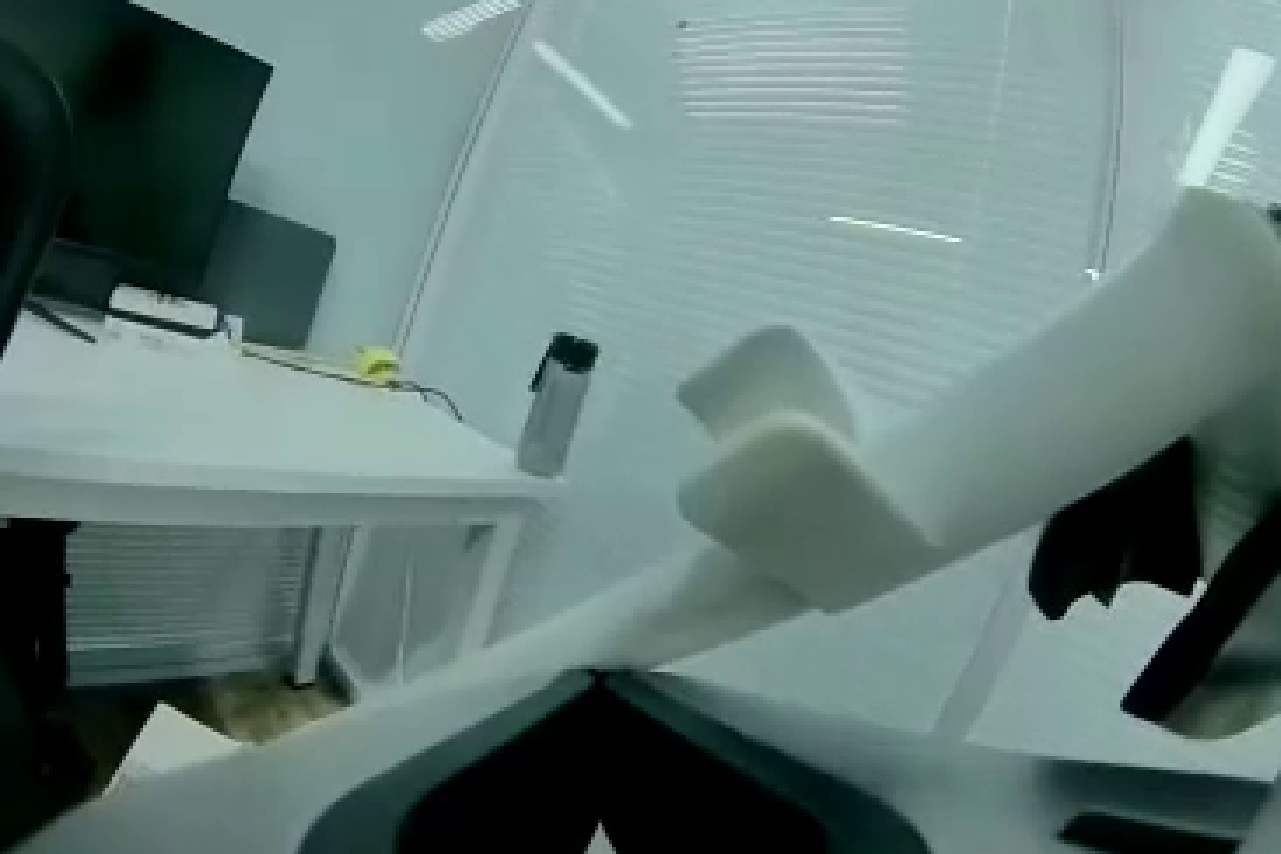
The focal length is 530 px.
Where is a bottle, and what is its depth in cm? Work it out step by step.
Position in the image: (558, 397)
Edges: (532, 475), (575, 338)
Span in pixels = √((575 - 532)² + (475 - 338)²) = 144 px
Real span ≈ 20.4 cm
Depth = focal length · real span / span in pixels = 530 · 20.4 / 144 = 75.1 cm
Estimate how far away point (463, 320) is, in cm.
107.7
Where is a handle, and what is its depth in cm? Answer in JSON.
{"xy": [1037, 442], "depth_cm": 5.0}
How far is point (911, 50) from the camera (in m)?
0.600
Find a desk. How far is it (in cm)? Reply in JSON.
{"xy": [232, 449], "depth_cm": 43.8}
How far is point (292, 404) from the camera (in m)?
0.657
